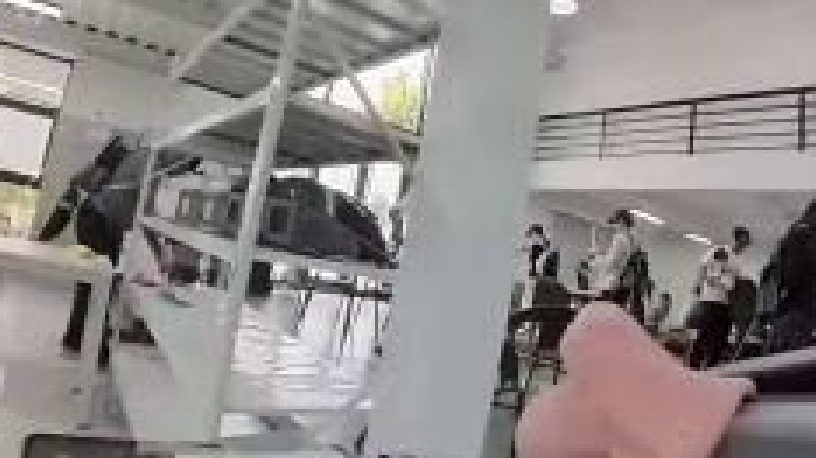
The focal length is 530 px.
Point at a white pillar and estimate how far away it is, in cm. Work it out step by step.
Location: (467, 190)
Opposite edges: (430, 119), (530, 136)
Span in the image = sqrt((530 - 430)^2 + (136 - 119)^2) = 101 px
Physical span ≈ 27.7 cm
Distance from the camera = focal length * physical span / span in the image = 530 * 27.7 / 101 = 145.4 cm
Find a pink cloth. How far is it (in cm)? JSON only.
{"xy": [632, 428], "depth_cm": 12.5}
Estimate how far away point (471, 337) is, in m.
1.32
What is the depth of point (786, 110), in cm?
511.6
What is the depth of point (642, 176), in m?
6.52
